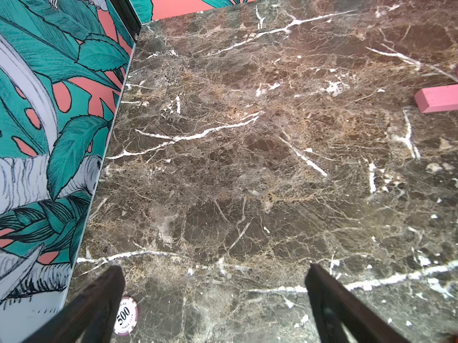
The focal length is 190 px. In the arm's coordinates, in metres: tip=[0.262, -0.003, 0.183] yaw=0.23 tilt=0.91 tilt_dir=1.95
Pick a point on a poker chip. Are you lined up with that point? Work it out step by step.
Poker chip: at (125, 315)
Going straight down, the gripper lands at: (239, 265)
Gap right in the picture ≈ -0.152 m
Gap up in the picture ≈ -0.056 m
Picture right, in the arm's axes = (cos(yaw), sin(yaw)) = (cos(0.23), sin(0.23)) = (0.974, 0.228)
Picture up, in the arm's axes = (-sin(yaw), cos(yaw)) = (-0.228, 0.974)
Move = gap right × picture right + gap up × picture up = -0.152 × (0.974, 0.228) + (-0.056) × (-0.228, 0.974) = (-0.135, -0.089) m
New position = tip + move = (0.262, -0.003) + (-0.135, -0.089) = (0.127, -0.092) m
Distance to move = √((-0.135)² + (-0.089)²) = 0.162 m
Lined up (within 0.02 m)? 0.162 ≥ 0.02, so no
